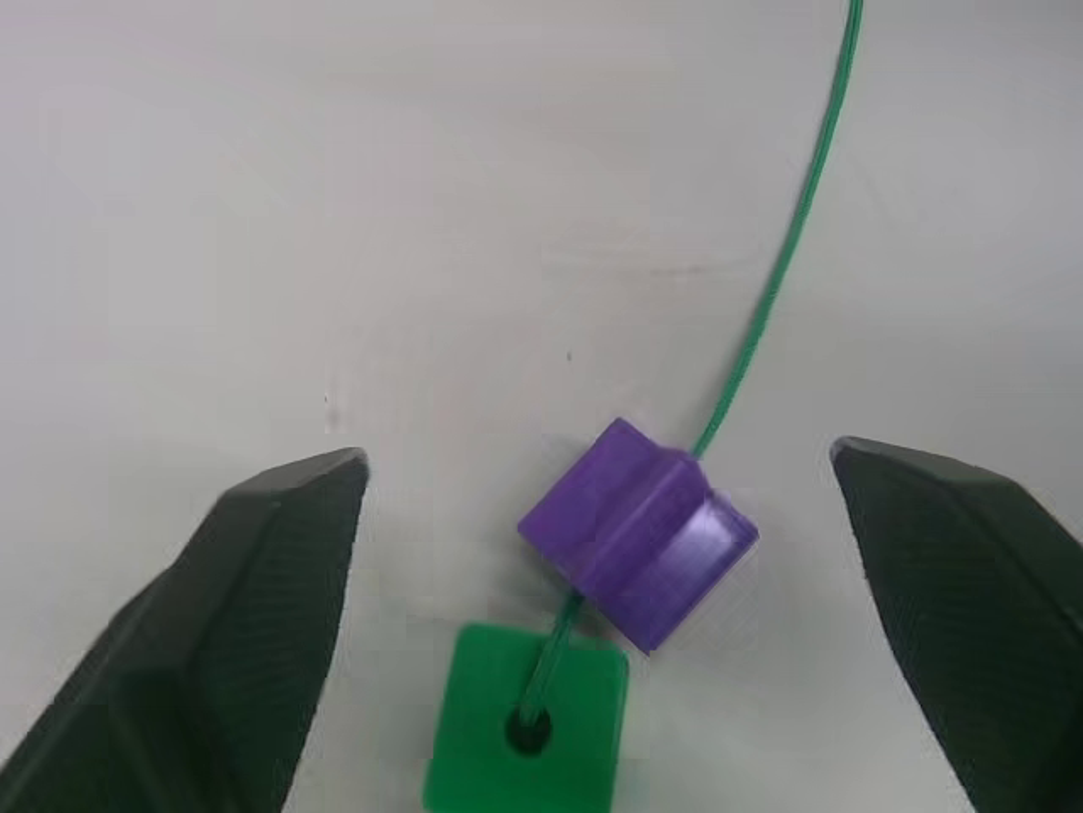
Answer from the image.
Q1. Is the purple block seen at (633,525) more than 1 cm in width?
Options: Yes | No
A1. Yes

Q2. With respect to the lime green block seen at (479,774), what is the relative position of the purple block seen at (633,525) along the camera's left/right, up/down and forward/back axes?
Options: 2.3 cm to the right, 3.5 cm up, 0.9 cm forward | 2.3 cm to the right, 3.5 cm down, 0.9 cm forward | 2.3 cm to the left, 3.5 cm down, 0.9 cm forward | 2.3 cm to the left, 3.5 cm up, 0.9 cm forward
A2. 2.3 cm to the right, 3.5 cm up, 0.9 cm forward

